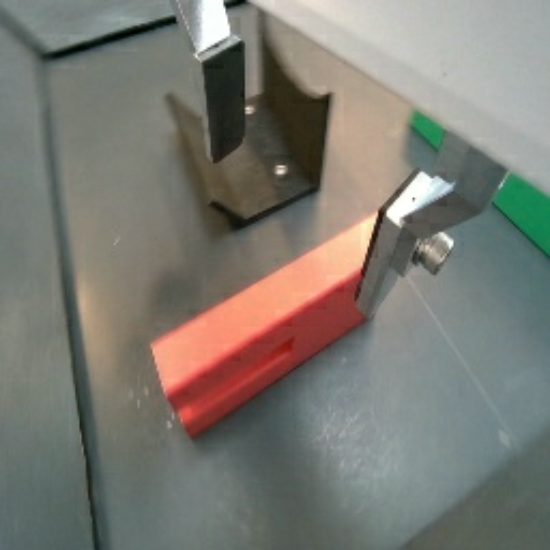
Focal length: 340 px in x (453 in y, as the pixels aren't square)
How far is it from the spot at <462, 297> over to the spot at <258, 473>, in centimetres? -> ~18.5 cm
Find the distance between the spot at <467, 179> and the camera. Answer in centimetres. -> ~8.6 cm
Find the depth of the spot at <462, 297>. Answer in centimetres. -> ~26.2 cm
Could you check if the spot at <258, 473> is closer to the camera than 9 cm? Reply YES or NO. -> NO
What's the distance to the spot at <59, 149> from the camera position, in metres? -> ~0.341 m
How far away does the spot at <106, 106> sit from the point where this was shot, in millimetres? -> ~371 mm
